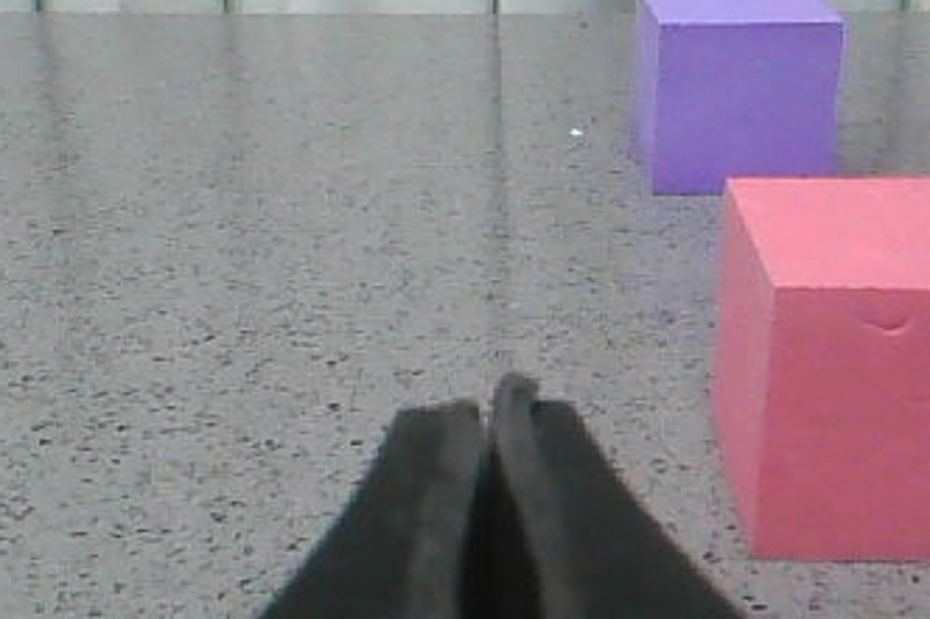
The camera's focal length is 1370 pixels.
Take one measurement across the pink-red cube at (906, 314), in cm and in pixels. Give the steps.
Real size ~ 7.9 cm
Edge pixels: (901, 557), (909, 179)
Size in the image = sqrt((909 - 901)**2 + (557 - 179)**2) = 378 px
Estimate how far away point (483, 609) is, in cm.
10.4
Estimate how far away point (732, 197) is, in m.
0.295
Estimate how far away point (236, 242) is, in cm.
42.8
